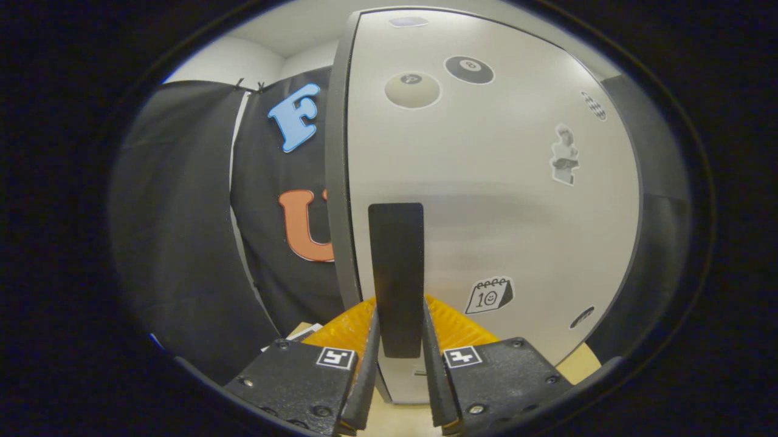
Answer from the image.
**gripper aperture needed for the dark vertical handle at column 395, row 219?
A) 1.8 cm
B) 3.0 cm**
B)

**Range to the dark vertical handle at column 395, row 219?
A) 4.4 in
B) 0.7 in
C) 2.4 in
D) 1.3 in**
A)

